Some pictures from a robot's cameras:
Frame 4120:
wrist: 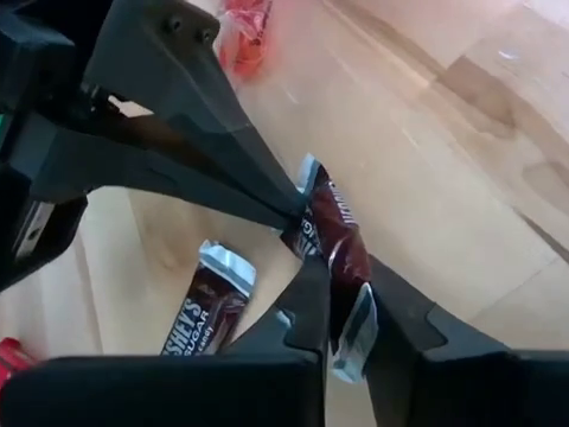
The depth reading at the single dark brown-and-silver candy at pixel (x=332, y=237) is 112 mm.
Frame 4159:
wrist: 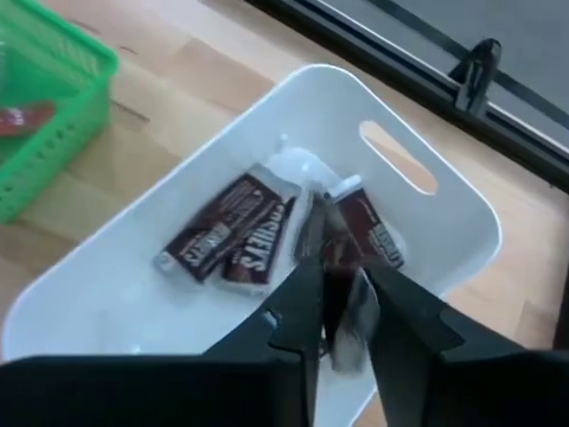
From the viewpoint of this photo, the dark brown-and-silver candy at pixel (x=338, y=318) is 96 mm away.
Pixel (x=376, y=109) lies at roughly 204 mm from the camera.
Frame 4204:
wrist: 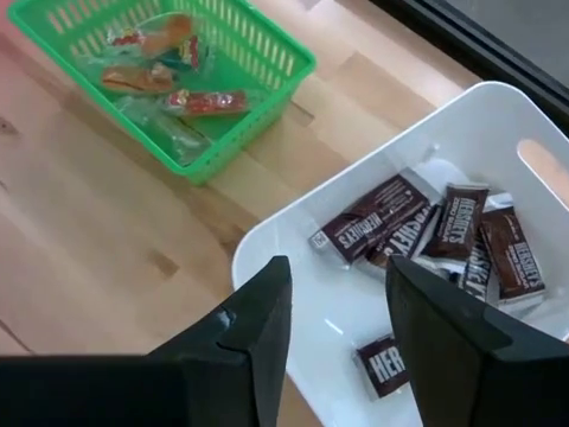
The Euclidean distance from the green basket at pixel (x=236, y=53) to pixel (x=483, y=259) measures 224 mm.
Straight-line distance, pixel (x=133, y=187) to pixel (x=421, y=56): 249 mm.
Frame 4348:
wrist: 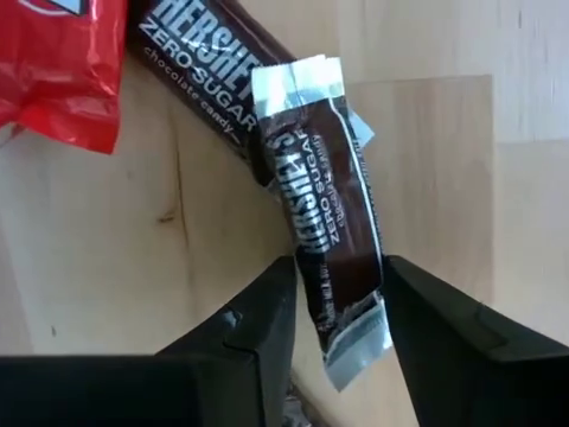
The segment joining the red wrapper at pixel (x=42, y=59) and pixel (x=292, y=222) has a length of 60 mm.
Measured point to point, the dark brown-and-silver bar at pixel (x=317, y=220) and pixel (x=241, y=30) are 47 mm apart.
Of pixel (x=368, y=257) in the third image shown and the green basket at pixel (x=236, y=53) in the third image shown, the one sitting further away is the green basket at pixel (x=236, y=53) in the third image shown.
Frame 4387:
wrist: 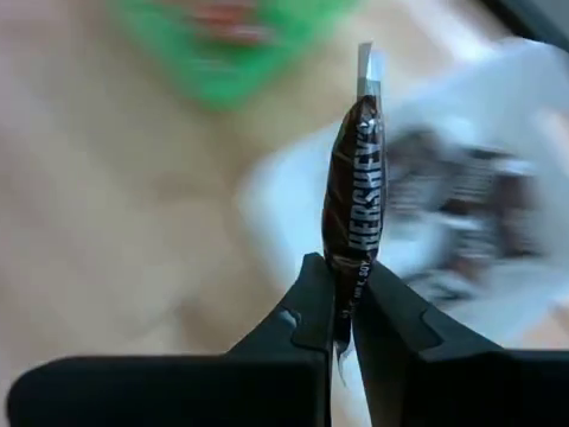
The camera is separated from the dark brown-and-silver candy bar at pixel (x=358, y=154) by 80 mm.
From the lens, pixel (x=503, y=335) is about 196 mm away.
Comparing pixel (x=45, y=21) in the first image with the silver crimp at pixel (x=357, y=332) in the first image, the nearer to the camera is the silver crimp at pixel (x=357, y=332) in the first image.
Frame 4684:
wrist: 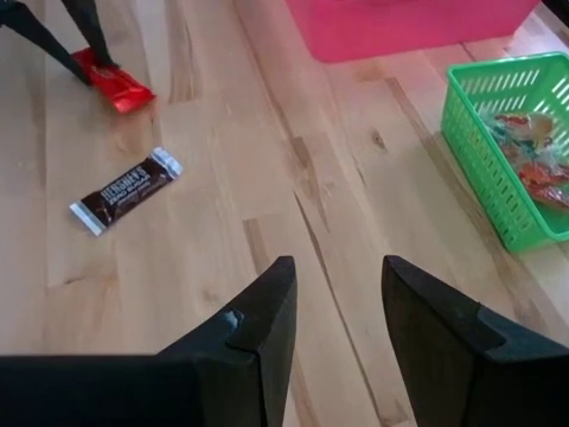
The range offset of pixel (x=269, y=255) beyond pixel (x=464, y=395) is 208 mm.
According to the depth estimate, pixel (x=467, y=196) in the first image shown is 107 mm from the camera.
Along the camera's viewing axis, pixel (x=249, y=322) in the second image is 69 mm out.
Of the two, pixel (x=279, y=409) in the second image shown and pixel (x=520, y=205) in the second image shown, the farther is pixel (x=520, y=205) in the second image shown.
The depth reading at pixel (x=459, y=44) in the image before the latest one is 294 mm.
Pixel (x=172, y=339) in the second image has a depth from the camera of 222 mm.
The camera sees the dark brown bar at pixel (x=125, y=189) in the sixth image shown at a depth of 286 mm.
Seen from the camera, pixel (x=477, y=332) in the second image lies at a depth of 63 mm.
